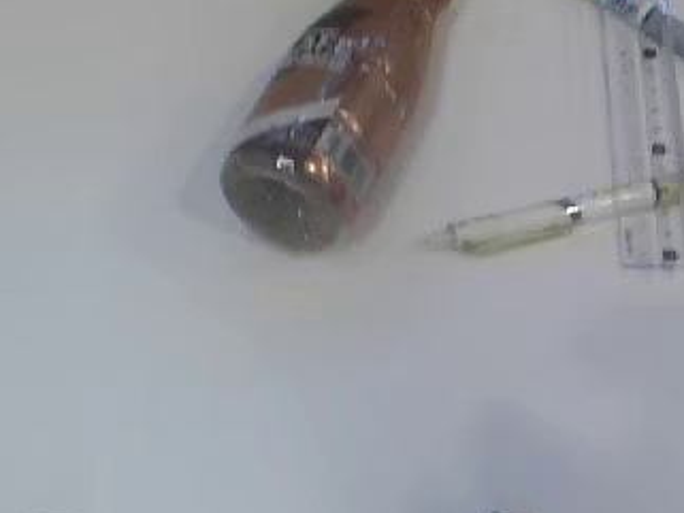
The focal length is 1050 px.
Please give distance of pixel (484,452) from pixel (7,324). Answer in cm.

19.8

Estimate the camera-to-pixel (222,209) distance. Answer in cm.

44.8

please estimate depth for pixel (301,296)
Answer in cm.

42.8

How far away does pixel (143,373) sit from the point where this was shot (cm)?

41.1

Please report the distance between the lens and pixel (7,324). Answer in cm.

42.2

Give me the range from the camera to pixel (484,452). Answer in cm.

39.5

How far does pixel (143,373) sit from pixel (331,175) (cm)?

10.9

